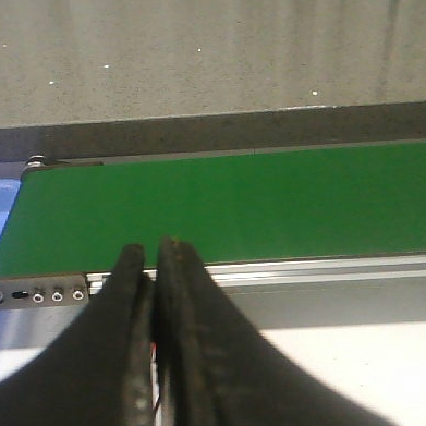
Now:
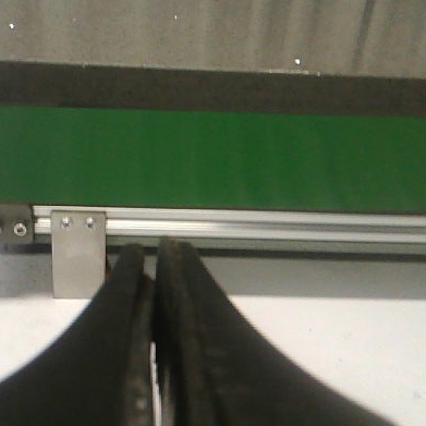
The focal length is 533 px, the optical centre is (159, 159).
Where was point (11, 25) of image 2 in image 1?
[51, 82]
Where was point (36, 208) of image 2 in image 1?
[89, 276]
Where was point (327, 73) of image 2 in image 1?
[343, 104]
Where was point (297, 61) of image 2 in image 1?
[315, 93]
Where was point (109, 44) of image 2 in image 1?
[140, 92]
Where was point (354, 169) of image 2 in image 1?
[368, 208]
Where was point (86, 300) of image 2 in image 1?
hidden
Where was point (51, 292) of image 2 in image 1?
hidden
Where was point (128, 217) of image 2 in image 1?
hidden
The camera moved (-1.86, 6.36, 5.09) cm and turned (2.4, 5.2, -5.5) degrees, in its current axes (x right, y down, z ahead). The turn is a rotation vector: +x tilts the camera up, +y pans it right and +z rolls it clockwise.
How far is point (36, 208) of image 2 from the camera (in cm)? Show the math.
Match in image 1: (89, 276)
Lens distortion: small
Corrected for the turn = (89, 276) rotated by (-2.4, -5.2, 5.5) degrees = (26, 292)
Parallax in y = 292 − 208 = 84 px
Pixels from centre = 292 − 159 = 133 px
Depth = (focal length × move down − pixels from centre × move ahead) ÷ parallax = (533 × 6.36 − 133 × 5.09) ÷ 84 = (3389.88 − 676.97) ÷ 84 = 2712.91 ÷ 84 = 32.3 cm
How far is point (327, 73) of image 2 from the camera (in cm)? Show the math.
Match in image 1: (343, 104)
Lens distortion: small
Corrected for the turn = (343, 104) rotated by (-2.4, -5.2, 5.5) degrees = (293, 143)
Parallax in y = 143 − 73 = 70 px
Pixels from centre = 143 − 159 = -16 px
Depth = (focal length × move down − pixels from centre × move ahead) ÷ parallax = (533 × 6.36 − (-16) × 5.09) ÷ 70 = (3389.88 − (-81.44)) ÷ 70 = 3471.32 ÷ 70 = 49.6 cm
